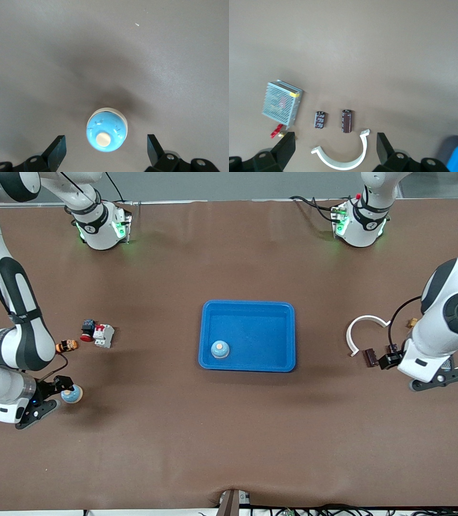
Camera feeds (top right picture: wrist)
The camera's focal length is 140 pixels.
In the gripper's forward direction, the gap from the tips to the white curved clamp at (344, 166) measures 25 cm.
